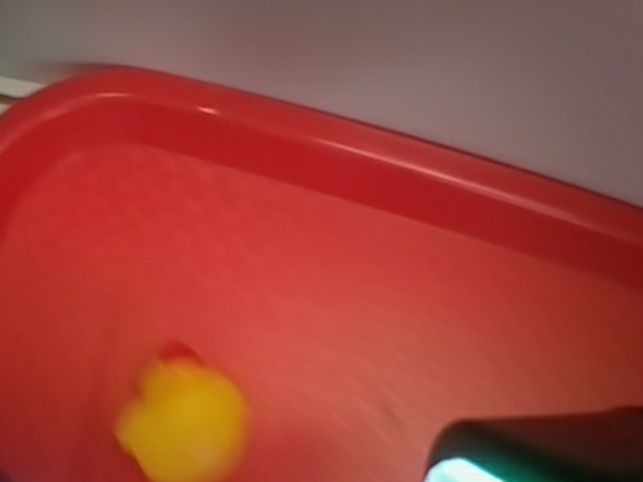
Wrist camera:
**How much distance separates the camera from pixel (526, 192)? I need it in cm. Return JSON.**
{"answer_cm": 17.2}

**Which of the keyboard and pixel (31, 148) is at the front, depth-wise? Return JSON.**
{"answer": null}

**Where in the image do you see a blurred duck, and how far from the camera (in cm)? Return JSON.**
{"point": [180, 423], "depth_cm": 12.1}

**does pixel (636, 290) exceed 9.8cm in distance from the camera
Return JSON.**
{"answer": true}

